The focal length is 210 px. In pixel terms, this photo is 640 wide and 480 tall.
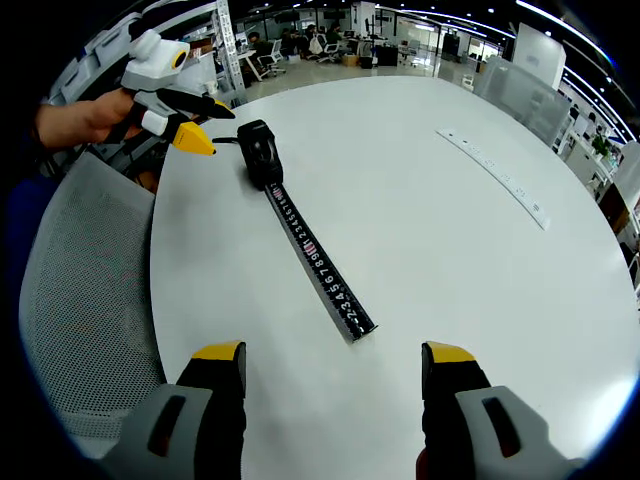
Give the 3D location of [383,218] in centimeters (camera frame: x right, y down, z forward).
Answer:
(6.6, -3.2, 24.8)

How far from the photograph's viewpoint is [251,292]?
20.7 centimetres

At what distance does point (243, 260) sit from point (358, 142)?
10.55 inches

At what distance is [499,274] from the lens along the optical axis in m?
0.199

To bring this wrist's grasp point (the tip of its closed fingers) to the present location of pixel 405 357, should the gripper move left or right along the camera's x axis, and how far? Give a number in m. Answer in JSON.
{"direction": "right", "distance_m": 0.067}

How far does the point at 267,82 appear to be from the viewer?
10.017 ft

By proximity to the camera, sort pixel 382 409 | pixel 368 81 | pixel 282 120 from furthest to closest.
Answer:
pixel 368 81 → pixel 282 120 → pixel 382 409

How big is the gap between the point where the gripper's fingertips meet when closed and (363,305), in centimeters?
7.6

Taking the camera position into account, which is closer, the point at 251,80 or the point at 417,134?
the point at 417,134

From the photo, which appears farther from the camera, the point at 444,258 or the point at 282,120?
the point at 282,120

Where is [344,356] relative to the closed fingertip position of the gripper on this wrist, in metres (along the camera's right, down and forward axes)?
(0.010, 0.038, 0.047)

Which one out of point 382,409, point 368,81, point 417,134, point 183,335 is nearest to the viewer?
point 382,409

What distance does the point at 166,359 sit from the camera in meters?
0.165

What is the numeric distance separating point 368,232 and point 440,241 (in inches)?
3.48

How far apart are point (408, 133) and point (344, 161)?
0.547ft

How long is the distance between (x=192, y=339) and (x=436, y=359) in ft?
0.747

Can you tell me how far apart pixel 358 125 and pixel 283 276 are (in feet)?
1.079

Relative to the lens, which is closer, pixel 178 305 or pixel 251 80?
pixel 178 305

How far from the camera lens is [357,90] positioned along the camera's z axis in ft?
1.637

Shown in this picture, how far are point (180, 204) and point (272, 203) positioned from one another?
0.581ft

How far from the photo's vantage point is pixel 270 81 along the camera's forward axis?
10.048ft

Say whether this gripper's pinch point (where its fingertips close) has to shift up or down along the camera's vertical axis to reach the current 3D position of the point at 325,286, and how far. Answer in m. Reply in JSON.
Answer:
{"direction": "up", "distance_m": 0.024}

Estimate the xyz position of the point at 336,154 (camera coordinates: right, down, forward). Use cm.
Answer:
(1.3, -14.5, 31.8)

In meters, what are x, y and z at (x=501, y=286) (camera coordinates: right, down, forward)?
(0.209, 0.050, 0.191)

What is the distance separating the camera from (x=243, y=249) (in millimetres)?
235

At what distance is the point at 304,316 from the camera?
0.633 ft

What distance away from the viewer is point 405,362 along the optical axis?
165mm
